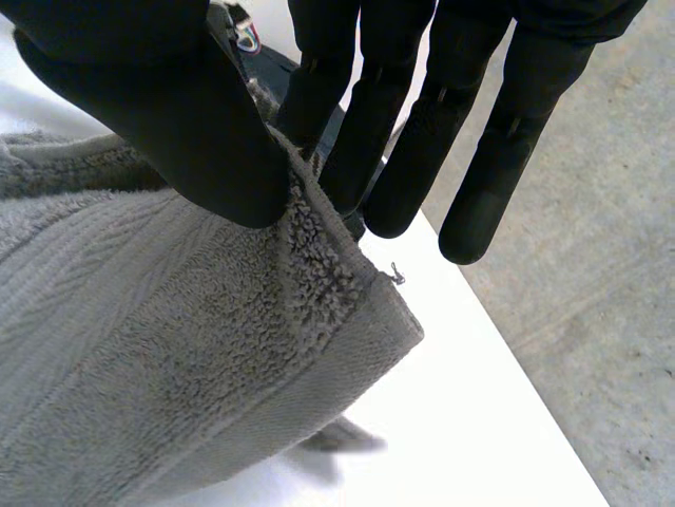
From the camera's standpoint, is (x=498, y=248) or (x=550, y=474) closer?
(x=550, y=474)

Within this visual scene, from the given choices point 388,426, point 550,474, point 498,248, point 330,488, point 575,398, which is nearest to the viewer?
point 330,488

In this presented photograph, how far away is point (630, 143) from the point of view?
63.9 cm

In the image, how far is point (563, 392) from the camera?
0.644 meters

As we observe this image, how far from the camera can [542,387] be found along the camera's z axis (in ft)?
2.192

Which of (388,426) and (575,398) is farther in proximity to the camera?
(575,398)

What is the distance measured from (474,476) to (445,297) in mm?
293

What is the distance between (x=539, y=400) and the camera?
2.092 feet

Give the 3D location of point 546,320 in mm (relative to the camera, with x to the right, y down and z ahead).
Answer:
(353, 117, 685)

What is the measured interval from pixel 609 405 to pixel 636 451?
0.205 feet

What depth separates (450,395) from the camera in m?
0.506

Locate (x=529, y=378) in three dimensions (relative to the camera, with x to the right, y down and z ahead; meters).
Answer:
(0.323, 0.211, 0.680)

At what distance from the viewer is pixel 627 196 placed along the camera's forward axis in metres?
0.629

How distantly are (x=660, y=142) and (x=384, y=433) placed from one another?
59.1cm

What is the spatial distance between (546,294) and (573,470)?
10.36 inches

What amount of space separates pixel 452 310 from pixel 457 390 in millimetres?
165

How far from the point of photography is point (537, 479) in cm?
50.2

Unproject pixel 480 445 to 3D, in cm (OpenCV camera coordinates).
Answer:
(16.9, 22.5, 47.7)

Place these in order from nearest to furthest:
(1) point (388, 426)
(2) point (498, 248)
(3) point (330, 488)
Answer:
(3) point (330, 488) < (1) point (388, 426) < (2) point (498, 248)

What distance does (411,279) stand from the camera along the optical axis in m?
0.648

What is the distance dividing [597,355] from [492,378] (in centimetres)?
17.0

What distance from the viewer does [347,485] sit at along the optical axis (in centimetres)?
32.4

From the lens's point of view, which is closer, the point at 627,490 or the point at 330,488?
the point at 330,488
